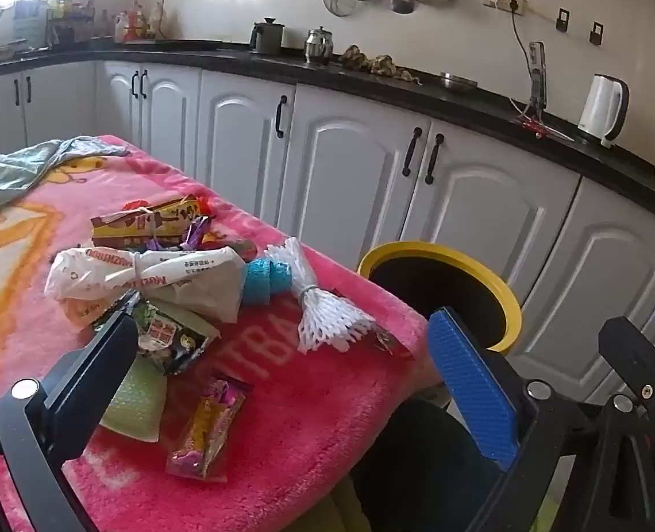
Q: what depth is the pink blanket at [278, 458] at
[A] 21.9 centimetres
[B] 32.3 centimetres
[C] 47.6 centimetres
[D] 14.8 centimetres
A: A
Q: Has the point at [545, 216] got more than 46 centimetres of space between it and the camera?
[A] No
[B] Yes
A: B
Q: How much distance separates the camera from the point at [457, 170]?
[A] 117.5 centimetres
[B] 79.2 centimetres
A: B
